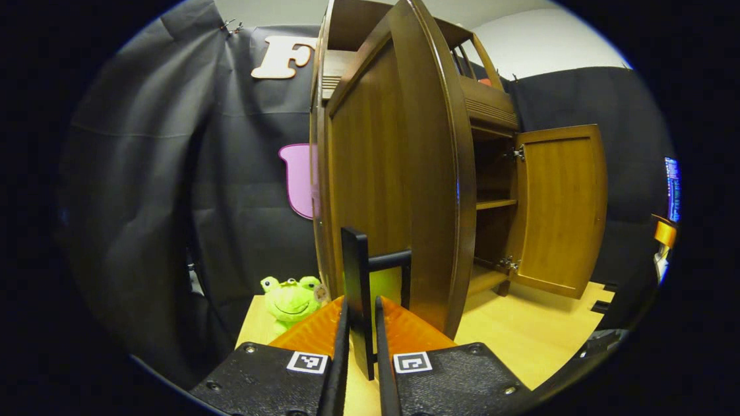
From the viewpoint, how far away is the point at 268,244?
2.147ft

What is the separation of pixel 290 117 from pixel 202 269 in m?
0.625

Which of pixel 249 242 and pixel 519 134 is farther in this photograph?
pixel 249 242

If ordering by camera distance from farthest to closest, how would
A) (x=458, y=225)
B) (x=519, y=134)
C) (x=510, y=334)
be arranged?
(x=519, y=134)
(x=510, y=334)
(x=458, y=225)

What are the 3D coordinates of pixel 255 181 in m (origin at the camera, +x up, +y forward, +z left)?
(0.096, 0.610, 0.372)

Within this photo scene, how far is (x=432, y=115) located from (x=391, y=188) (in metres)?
0.075

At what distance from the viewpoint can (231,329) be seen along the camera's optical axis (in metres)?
0.517

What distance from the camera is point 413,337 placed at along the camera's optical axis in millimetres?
81

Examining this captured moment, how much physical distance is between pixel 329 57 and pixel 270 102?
40.9cm

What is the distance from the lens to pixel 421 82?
10.0 cm

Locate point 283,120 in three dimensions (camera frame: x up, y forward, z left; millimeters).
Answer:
(336, 614, 290)

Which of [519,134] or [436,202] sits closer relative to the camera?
[436,202]

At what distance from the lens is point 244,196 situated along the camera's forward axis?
0.598 meters

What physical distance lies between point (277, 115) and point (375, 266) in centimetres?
70.0

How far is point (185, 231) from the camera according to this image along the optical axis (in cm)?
39.4

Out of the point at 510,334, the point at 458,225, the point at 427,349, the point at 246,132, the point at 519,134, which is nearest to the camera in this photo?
the point at 427,349

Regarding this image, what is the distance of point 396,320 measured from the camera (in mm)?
101

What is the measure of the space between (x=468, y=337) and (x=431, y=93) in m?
0.601

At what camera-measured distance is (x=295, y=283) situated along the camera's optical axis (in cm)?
44.8

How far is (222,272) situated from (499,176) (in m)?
0.940

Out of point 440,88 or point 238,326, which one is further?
point 238,326

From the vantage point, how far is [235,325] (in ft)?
1.741

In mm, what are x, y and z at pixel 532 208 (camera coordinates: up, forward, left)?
(-5, 460, -453)
